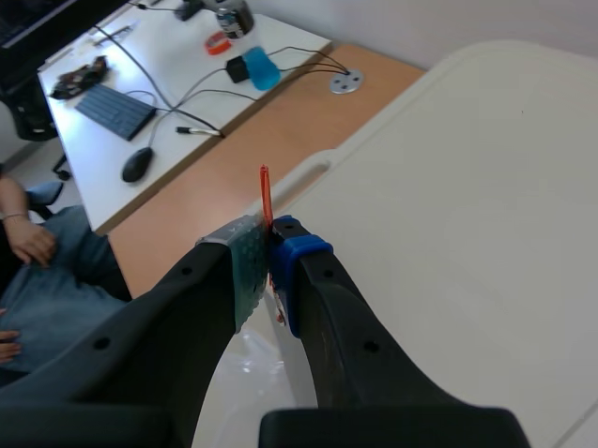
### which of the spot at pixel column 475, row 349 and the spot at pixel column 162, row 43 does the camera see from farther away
spot at pixel column 162, row 43

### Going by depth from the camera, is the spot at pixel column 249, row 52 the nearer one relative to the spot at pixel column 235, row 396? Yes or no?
no

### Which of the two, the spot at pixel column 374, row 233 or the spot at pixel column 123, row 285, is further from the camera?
spot at pixel column 123, row 285

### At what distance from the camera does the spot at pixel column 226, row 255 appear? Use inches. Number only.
3.9

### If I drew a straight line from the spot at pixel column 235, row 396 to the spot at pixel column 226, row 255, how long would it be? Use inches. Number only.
8.7

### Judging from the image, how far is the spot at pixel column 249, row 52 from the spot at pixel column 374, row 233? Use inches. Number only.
26.2

